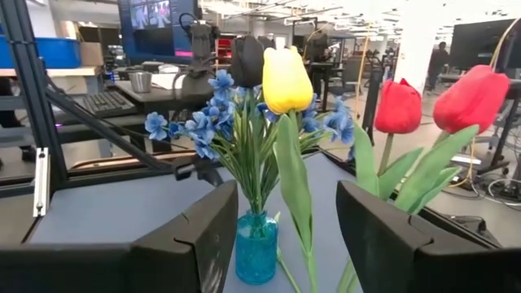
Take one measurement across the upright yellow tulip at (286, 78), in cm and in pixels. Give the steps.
Actual span ≈ 3.4 cm
Opposite edges: (262, 83), (307, 75)
Apparent span = sqrt((307 - 262)^2 + (83 - 75)^2) = 46 px
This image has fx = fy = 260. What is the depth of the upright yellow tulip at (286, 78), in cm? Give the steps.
Depth = focal length * actual span / apparent span = 260 * 3.4 / 46 = 19.2 cm
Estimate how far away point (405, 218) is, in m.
0.072
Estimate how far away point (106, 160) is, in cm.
75.1
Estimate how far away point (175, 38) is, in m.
1.096
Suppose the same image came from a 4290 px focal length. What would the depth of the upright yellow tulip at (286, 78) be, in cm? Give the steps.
Depth = focal length * actual span / apparent span = 4290 * 3.4 / 46 = 317.1 cm
